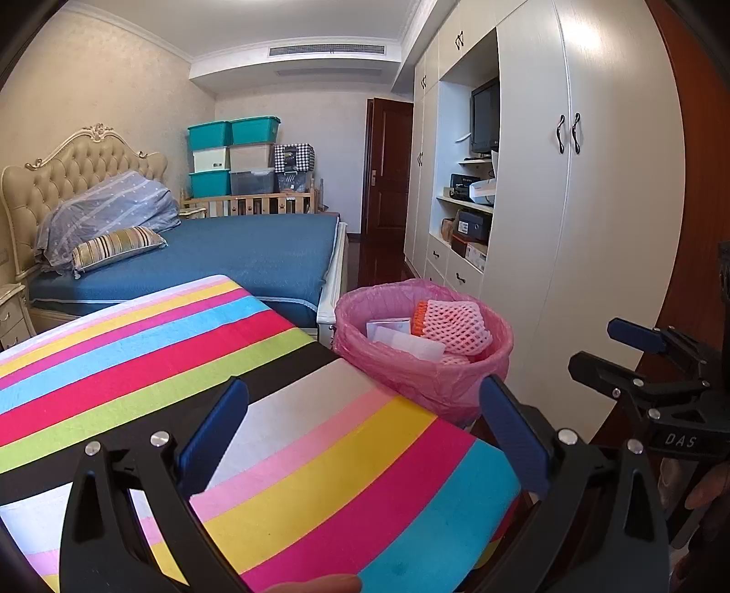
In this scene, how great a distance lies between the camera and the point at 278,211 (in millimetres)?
3080

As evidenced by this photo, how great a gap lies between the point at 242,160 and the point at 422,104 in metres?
2.12

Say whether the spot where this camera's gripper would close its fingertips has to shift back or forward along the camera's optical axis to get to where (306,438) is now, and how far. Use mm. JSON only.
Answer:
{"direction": "forward", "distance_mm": 78}

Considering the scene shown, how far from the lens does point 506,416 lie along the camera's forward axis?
83 mm

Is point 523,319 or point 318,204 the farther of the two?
point 318,204

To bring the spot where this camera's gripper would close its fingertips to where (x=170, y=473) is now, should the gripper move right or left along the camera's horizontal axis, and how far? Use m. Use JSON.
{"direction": "left", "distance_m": 0.050}

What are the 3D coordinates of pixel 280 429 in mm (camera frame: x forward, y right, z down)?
(214, -72, 110)

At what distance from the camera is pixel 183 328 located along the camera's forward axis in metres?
0.33

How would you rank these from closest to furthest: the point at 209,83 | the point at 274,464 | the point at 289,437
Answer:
the point at 274,464
the point at 289,437
the point at 209,83

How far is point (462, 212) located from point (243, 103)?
3801 mm

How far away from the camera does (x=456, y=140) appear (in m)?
1.80

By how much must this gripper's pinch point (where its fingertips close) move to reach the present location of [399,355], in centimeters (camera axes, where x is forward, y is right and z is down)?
(13.3, 3.4, 1.8)

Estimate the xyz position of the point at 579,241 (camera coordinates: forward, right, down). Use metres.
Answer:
(0.583, 0.576, -0.157)

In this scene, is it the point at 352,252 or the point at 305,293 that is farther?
the point at 352,252

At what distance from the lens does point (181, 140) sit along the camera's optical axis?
2.53 meters

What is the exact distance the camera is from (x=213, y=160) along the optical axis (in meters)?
2.79

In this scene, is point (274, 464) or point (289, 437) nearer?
point (274, 464)

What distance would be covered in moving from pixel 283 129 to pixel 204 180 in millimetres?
1378

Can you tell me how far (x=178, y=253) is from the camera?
1.09 meters

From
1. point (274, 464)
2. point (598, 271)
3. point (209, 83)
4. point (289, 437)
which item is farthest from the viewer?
point (209, 83)

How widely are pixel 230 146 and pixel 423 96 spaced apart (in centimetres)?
228.5

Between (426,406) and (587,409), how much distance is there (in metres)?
0.60

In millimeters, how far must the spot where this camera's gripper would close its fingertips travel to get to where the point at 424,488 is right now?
119

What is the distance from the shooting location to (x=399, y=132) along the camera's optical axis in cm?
336.7

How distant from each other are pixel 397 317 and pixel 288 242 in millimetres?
1002

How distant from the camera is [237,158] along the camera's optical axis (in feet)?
9.27

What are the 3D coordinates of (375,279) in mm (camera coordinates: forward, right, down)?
(2716, 101, -190)
